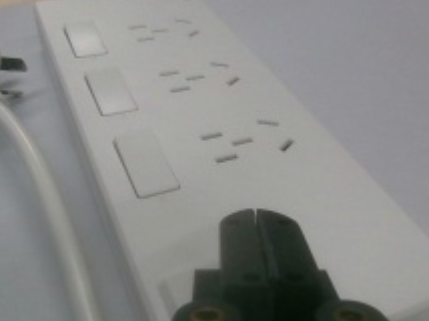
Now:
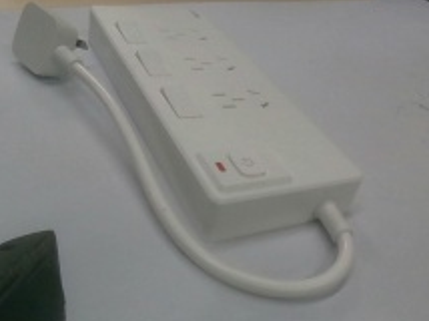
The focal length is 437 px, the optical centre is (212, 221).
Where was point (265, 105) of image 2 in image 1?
[287, 146]
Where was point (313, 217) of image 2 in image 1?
out of view
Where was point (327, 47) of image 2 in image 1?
[377, 13]
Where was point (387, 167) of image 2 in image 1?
out of view
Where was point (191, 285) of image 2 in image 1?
out of view
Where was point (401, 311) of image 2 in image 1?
out of view
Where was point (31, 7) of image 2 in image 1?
out of view
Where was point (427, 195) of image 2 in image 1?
out of view
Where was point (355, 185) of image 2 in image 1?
out of view
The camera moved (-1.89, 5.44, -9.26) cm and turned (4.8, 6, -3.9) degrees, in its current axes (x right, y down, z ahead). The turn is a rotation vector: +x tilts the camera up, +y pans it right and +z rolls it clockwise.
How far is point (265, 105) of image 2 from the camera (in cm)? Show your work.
In image 1: (287, 146)
Lens distortion: small
With the camera's turn undone = (287, 146) rotated by (-4.8, -6, 3.9) degrees = (244, 188)
Shift in y = 188 - 105 = 83 px
Pixels from centre = 188 - 221 = -33 px
Depth = (focal length * move down - pixels from centre * move ahead) / shift = (437 * 5.44 - (-33) * (-9.26)) / 83 = (2377.28 - 305.58) / 83 = 2071.7 / 83 = 25.0 cm
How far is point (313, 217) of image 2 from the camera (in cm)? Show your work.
In image 1: out of view, so can't triangulate
Depth: about 21.9 cm
